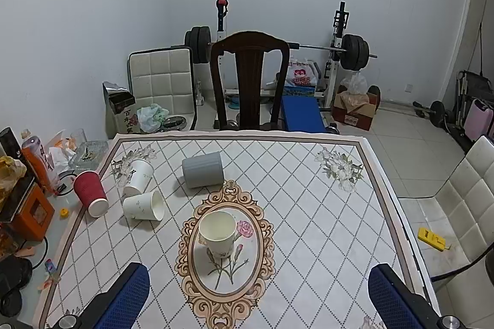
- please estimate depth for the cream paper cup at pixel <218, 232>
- 51 centimeters.
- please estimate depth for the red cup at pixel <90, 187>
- 60 centimeters.
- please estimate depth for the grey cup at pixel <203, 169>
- 66 centimeters.
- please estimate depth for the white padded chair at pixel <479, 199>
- 83 centimeters.
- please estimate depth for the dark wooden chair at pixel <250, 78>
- 135 centimeters.
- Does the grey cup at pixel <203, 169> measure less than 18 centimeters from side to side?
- Yep.
